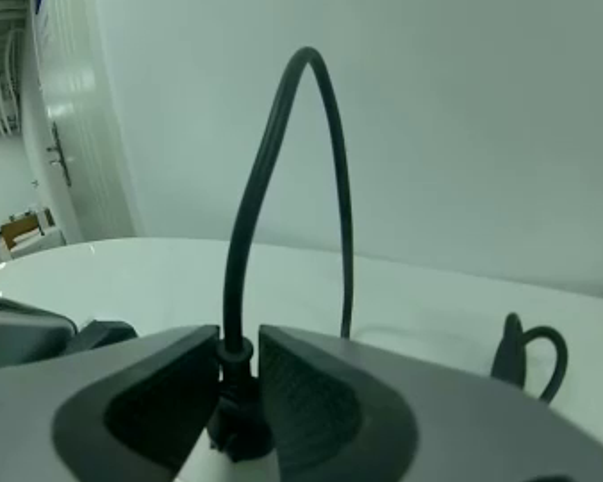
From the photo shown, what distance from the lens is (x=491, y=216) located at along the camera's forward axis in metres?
0.198

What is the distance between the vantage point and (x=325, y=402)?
76 mm

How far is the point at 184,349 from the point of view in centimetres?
8.5

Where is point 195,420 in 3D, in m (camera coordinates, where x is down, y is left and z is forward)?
(0.069, 0.036, 0.090)

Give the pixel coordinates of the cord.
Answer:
(264, 170)

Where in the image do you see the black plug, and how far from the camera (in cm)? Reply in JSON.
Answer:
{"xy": [239, 416], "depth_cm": 10.6}

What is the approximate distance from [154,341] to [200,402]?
31 millimetres

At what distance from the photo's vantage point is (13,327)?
0.083 m

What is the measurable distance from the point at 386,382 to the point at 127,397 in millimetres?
66

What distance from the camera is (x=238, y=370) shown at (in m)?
0.102

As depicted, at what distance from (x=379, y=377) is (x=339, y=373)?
0.42 inches

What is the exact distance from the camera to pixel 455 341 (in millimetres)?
187

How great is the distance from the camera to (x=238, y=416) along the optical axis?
0.106 m

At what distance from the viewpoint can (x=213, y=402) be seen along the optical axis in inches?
4.04

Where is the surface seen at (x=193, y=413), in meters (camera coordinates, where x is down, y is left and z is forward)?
(0.065, 0.036, 0.088)
